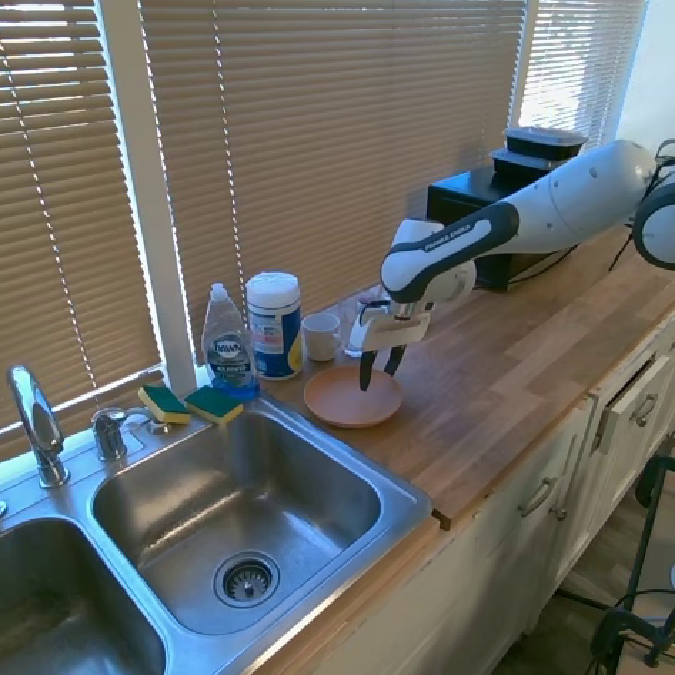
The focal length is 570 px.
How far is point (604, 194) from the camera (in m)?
0.738
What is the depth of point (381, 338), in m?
1.087
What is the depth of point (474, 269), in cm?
98.8
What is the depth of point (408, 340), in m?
1.155
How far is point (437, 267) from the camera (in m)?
0.882
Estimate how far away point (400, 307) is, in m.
1.064
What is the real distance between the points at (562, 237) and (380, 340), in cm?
39.0
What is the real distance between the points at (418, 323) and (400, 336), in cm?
5.9
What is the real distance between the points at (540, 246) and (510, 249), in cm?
4.2
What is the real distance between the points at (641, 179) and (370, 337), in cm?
50.3
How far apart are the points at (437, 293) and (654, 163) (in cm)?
35.3
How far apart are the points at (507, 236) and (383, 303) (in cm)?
30.5
